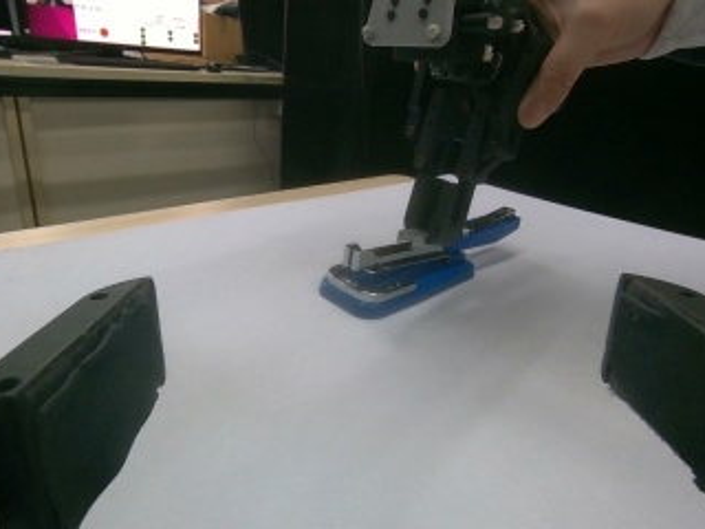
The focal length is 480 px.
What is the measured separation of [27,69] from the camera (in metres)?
1.142

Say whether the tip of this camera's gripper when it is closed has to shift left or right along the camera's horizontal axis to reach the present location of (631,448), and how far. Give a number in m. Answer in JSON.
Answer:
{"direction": "right", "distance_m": 0.131}

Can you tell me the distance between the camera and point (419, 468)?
210 mm

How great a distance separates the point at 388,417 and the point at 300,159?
4.534 ft

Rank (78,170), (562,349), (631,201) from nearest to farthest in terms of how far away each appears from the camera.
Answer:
(562,349), (631,201), (78,170)

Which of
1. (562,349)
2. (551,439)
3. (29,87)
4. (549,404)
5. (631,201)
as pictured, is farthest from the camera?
(29,87)

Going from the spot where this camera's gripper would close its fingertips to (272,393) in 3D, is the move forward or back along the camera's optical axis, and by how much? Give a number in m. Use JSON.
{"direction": "forward", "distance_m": 0.129}

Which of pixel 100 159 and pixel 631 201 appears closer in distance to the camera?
pixel 631 201

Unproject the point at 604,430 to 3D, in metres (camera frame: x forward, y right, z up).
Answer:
(0.247, 0.129, -0.085)

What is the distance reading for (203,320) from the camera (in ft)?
0.969

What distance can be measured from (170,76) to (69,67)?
262mm

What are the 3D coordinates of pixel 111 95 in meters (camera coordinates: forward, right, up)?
(1.306, -0.675, 0.471)

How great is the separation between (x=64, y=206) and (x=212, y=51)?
842mm

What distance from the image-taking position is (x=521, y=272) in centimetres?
42.8

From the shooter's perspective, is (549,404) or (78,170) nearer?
(549,404)

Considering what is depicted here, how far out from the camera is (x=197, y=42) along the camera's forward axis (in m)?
1.771

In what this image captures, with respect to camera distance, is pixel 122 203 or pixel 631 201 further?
pixel 122 203

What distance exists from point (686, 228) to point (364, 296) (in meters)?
0.739

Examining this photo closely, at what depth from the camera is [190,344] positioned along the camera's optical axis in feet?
0.890

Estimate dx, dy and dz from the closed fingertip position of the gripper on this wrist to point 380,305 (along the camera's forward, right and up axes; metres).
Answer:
(0.209, 0.013, -0.020)

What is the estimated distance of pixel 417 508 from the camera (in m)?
0.191

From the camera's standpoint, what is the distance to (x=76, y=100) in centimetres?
131.2

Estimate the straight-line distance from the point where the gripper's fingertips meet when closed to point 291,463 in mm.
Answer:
123

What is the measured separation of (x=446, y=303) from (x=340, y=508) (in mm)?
198

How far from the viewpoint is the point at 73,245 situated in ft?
1.208

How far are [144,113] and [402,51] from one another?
142.9cm

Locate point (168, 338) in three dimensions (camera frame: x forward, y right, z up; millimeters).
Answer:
(275, -107, -43)
